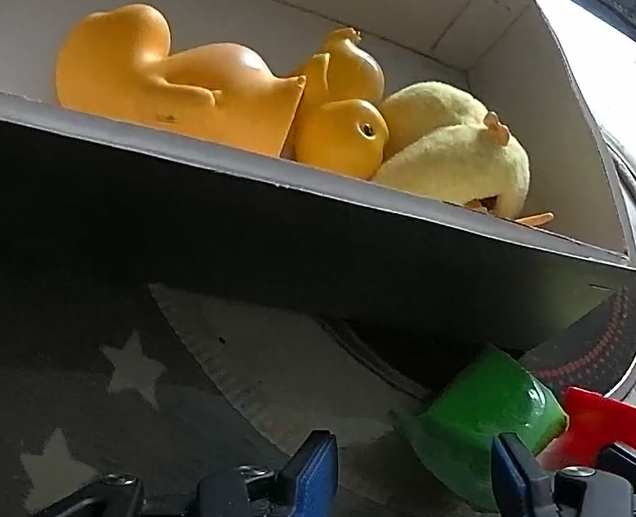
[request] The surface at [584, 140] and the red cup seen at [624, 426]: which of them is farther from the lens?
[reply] Farther: the surface at [584, 140]
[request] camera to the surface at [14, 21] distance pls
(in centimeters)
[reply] The depth is 23.1 centimeters.
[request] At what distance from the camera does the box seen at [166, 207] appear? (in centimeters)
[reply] I'd estimate 15.9 centimeters.
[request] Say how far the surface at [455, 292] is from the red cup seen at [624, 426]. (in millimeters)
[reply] Approximately 86 millimeters.
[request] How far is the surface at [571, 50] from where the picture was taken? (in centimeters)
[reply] It's about 44.8 centimeters away.
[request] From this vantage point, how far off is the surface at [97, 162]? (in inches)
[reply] 5.6 inches from the camera.
